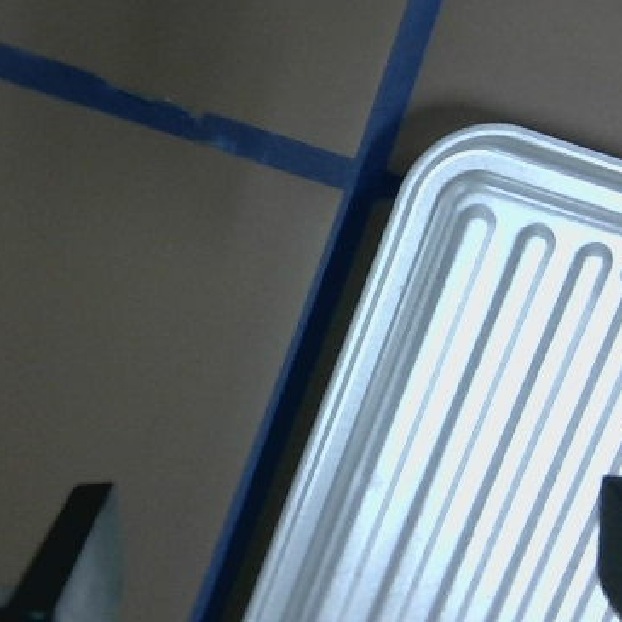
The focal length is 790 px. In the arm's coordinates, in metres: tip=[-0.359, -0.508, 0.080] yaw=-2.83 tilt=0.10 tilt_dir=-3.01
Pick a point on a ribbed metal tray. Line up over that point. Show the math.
Ribbed metal tray: at (508, 374)
Where the gripper would land: (305, 359)
Error right in the image: about 0.065 m
Error up in the image: about -0.007 m
Image right, in the arm's axes = (cos(yaw), sin(yaw)) = (cos(-2.83), sin(-2.83)) = (-0.952, -0.307)
Image up, in the arm's axes = (-sin(yaw), cos(yaw)) = (0.307, -0.952)
Move = error right * image right + error up * image up = 0.065 * (-0.952, -0.307) + (-0.007) * (0.307, -0.952) = (-0.064, -0.013) m
Target = tip + move = (-0.359, -0.508) + (-0.064, -0.013) = (-0.423, -0.521) m
Distance to move = sqrt((-0.064)^2 + (-0.013)^2) = 0.065 m
Lined up to begin with (within 0.02 m)? 0.065 >= 0.02, so no
